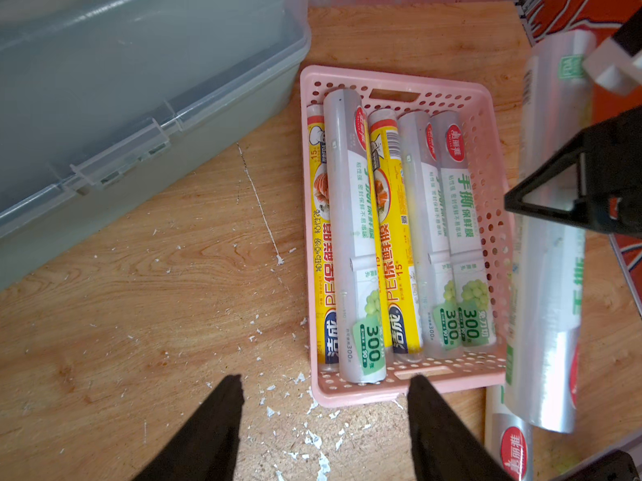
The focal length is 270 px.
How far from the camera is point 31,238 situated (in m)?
0.238

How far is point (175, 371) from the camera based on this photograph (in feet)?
1.004

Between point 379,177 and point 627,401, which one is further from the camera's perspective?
point 627,401

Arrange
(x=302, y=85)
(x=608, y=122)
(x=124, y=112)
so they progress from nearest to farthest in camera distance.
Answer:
(x=608, y=122), (x=124, y=112), (x=302, y=85)

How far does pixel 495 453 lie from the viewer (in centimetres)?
32.7

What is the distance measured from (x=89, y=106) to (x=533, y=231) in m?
0.355

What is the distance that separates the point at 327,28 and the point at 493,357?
1.615 feet

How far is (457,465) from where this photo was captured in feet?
0.205

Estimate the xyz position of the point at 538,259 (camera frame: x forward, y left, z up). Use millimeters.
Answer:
(229, -181, -15)

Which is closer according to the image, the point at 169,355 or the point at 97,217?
the point at 97,217

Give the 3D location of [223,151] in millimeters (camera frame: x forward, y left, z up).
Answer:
(358, 128, 110)

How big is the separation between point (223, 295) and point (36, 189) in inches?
7.32

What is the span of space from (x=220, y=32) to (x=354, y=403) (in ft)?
1.048

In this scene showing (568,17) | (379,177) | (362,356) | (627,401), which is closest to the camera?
(362,356)

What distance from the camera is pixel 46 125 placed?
0.595 feet

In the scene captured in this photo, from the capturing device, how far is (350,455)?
327mm

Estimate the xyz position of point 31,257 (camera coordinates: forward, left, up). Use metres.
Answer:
(0.266, 0.281, -0.015)

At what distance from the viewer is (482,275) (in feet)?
1.132

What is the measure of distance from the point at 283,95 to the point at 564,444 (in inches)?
22.81

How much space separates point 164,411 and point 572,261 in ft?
1.341

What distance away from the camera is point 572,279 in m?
0.220

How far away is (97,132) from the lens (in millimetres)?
211

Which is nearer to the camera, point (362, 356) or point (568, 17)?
point (362, 356)
